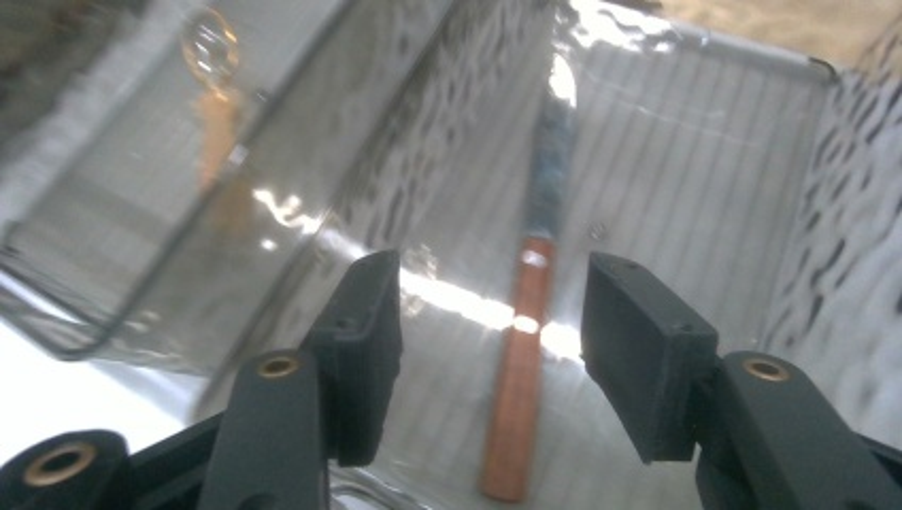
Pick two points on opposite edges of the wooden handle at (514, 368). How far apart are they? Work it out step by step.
Physical size ≈ 1.5 cm
Opposite edges: (500, 366), (538, 372)
Apparent size = √((538 - 500)² + (372 - 366)²) = 38 px
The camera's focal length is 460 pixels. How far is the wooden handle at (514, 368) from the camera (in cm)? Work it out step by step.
Depth = focal length × physical size / apparent size = 460 × 1.5 / 38 = 18.2 cm
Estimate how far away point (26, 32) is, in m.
0.206
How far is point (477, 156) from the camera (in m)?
0.221
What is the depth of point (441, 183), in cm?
21.5
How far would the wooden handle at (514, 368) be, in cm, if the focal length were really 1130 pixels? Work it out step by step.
Depth = focal length × physical size / apparent size = 1130 × 1.5 / 38 = 44.6 cm
